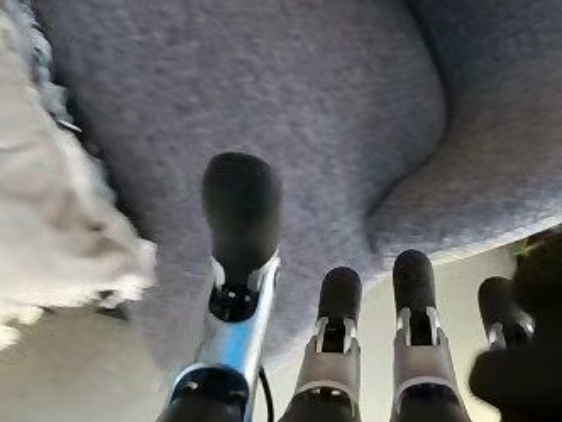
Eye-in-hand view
(1) At what distance from the camera does the surface at (x=327, y=104) appear? In centimeters, please.
Solution: About 51.3 cm.
(2) Along the viewing direction, how far away is the surface at (x=114, y=72)? In centimeters, please.
Solution: About 40.0 cm.
(3) Estimate depth: the surface at (x=425, y=73). In centimeters, please.
Solution: About 70.3 cm.
(4) How far would I have to move to get from the surface at (x=425, y=73) to the surface at (x=105, y=258) in a straight line? In centimeters, please.
Solution: About 51.2 cm.
